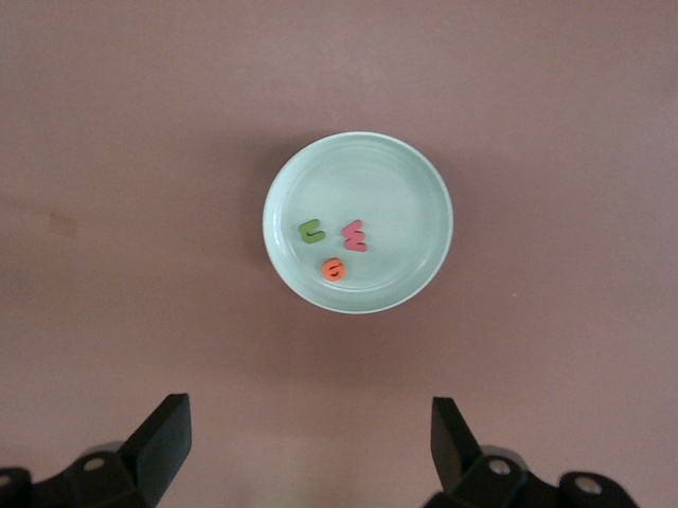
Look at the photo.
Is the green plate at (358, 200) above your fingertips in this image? yes
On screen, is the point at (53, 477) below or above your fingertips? below
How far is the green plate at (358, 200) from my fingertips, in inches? 12.0
